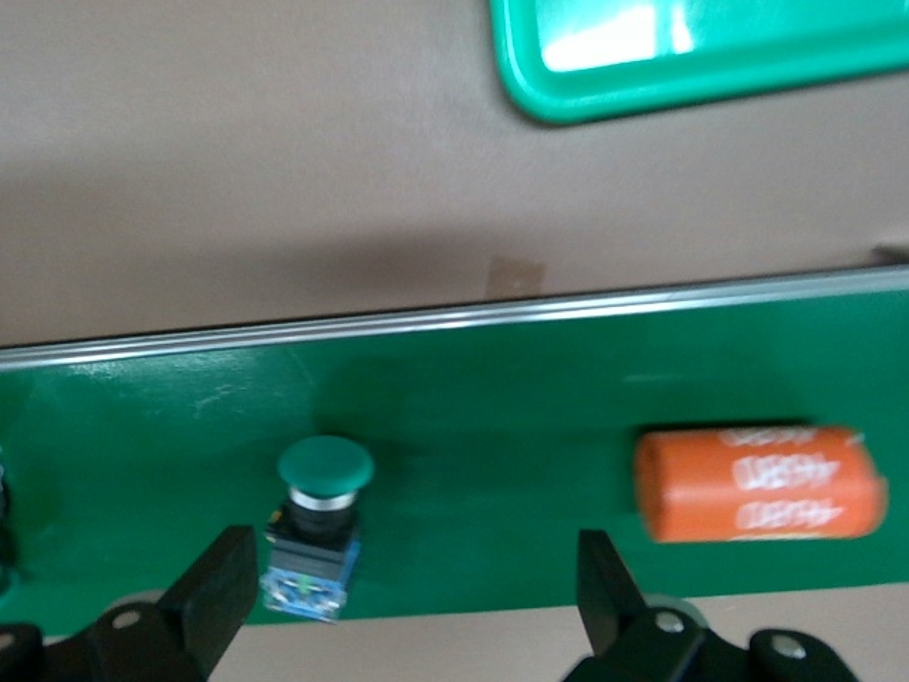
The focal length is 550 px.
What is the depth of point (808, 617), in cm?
35.4
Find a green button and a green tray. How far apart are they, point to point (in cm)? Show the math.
Green button: pixel (323, 465), depth ≈ 23.5 cm
Green tray: pixel (578, 60), depth ≈ 25.3 cm
Gap in the image plane ≈ 21.6 cm
Depth gap = 25.3 - 23.5 = 1.8 cm
Distance = sqrt(gap in the image plane^2 + depth gap^2) = sqrt(21.6^2 + 1.8^2) = 21.7 cm
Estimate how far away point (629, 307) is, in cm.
22.6
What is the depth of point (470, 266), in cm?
28.7
